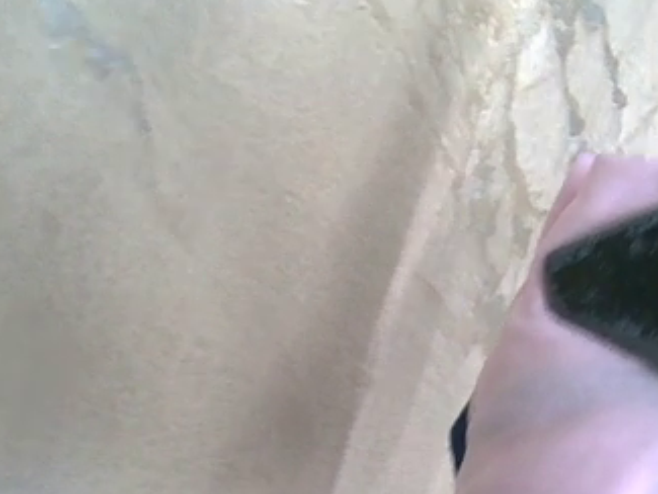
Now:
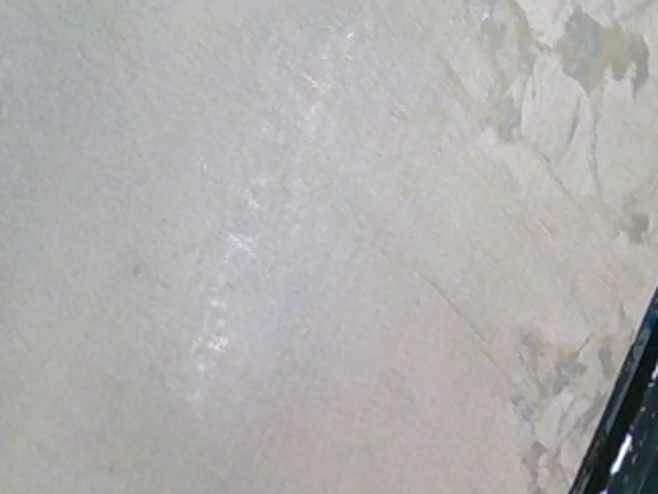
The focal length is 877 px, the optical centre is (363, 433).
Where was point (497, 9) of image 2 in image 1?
[491, 181]
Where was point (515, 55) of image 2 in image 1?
[508, 238]
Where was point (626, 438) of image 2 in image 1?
out of view
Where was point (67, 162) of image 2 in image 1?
out of view
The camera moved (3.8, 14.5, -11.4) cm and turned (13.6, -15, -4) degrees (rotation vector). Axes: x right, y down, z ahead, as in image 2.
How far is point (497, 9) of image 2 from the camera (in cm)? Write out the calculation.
Same point in image 1: (491, 181)
Lens distortion: small
With the camera's turn undone = (491, 181) rotated by (-13.6, 15, 4) degrees = (743, 404)
Disparity in y = 404 - 9 = 395 px
Pixels from centre = 404 - 433 = -29 px
Depth = (focal length · move down - pixels from centre · move ahead) / disparity = (877 · 14.5 - (-29) · (-11.4)) / 395 = (12716.5 - 330.6) / 395 = 12385.9 / 395 = 31.4 cm
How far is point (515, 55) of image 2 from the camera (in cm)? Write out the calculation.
Same point in image 1: (508, 238)
Lens distortion: small
With the camera's turn undone = (508, 238) rotated by (-13.6, 15, 4) degrees = (762, 463)
Disparity in y = 463 - 55 = 408 px
Pixels from centre = 463 - 433 = 30 px
Depth = (focal length · move down - pixels from centre · move ahead) / disparity = (877 · 14.5 - 30 · (-11.4)) / 408 = (12716.5 - (-342)) / 408 = 13058.5 / 408 = 32.0 cm
